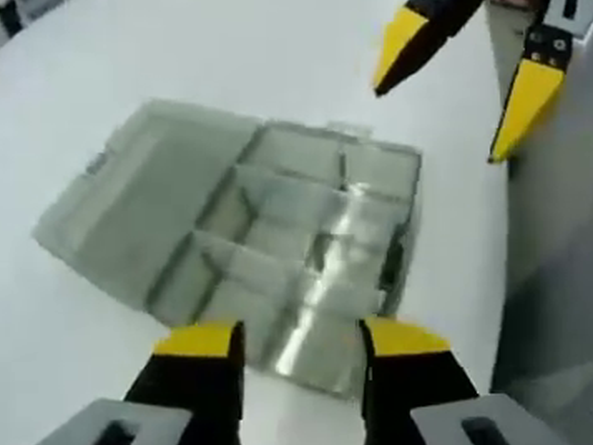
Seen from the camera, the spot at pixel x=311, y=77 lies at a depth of 0.36 metres.
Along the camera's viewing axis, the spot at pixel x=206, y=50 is 0.42 metres out.
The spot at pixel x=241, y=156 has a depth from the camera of 0.24 metres.
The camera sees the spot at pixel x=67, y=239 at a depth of 0.22 metres.
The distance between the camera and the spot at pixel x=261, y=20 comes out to 0.46 metres.
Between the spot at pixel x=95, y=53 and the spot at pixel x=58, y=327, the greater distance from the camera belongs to the spot at pixel x=95, y=53.
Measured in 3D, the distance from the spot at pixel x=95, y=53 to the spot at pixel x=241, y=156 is 0.44 metres.
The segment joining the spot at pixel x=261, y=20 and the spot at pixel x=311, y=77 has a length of 0.19 metres.
